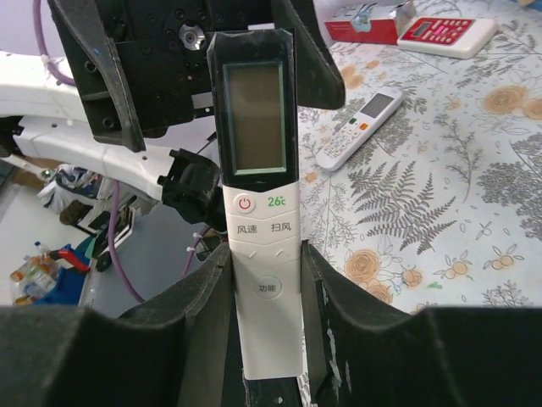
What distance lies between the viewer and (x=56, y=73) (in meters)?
0.331

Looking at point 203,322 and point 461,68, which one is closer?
point 203,322

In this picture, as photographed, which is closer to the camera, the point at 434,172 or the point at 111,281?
the point at 434,172

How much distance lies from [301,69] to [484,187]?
0.246m

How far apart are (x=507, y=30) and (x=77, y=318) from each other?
1.742 feet

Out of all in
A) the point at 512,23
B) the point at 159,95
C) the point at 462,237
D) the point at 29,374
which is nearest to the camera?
the point at 29,374

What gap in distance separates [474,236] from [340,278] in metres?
0.266

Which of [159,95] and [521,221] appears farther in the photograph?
[521,221]

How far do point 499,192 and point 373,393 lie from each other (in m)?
0.327

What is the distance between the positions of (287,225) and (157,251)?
0.626 metres

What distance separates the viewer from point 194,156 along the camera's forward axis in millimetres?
477

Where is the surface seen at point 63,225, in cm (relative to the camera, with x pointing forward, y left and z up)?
(259.4, 163.8, -14.7)

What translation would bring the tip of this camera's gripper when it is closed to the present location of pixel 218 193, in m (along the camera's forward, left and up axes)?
(0.365, 0.079, 0.040)

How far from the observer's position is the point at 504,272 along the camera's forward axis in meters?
0.277

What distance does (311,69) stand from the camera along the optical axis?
17.1 cm

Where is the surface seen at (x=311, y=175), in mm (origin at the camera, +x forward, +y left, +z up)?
(499, -60, 47)

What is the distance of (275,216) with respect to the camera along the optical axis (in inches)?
4.93

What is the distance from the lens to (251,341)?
0.148m

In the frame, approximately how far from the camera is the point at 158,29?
0.193 meters

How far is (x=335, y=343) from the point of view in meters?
0.071

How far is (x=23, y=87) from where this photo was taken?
33.4 cm

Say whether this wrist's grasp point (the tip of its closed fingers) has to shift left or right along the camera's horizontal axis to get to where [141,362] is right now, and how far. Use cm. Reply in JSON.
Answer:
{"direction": "left", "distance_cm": 1.9}

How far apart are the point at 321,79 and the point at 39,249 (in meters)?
2.605

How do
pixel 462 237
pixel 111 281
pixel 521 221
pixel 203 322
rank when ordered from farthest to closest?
pixel 111 281 → pixel 462 237 → pixel 521 221 → pixel 203 322

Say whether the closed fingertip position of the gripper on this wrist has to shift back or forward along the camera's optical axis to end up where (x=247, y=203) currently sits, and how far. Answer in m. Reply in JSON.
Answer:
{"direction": "back", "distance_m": 0.026}

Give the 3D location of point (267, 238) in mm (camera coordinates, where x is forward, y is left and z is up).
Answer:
(129, 2, -12)

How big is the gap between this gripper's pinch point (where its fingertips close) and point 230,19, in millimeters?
143
